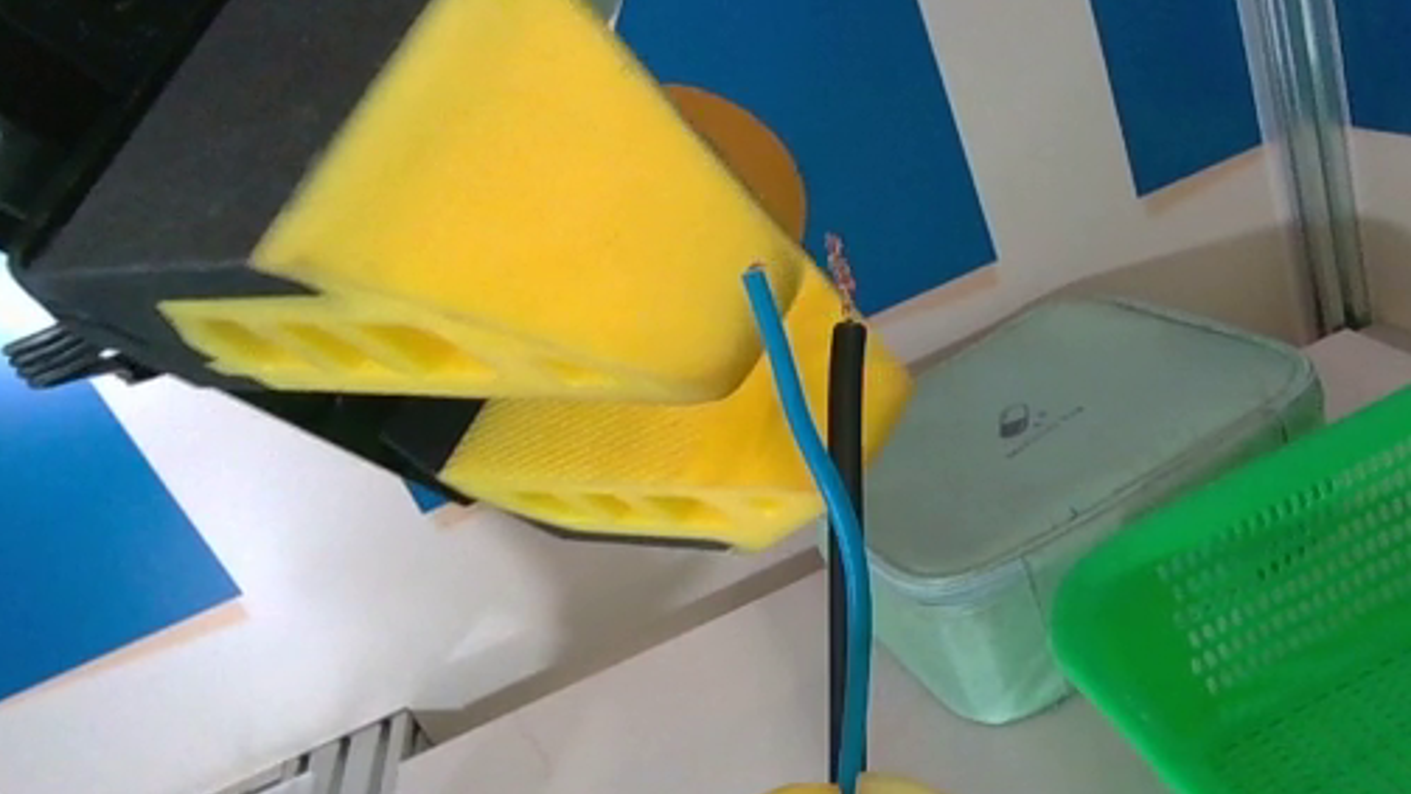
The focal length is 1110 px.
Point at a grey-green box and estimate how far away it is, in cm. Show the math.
Pixel: (1092, 411)
Endpoints: (887, 646), (1196, 317)
Size in the image = √((1196 - 887)² + (646 - 317)²) = 451 px
True size ≈ 26.7 cm
Distance = focal length × true size / size in the image = 1110 × 26.7 / 451 = 65.7 cm
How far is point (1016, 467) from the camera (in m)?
0.584
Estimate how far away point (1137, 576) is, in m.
0.473
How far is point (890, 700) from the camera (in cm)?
59.5
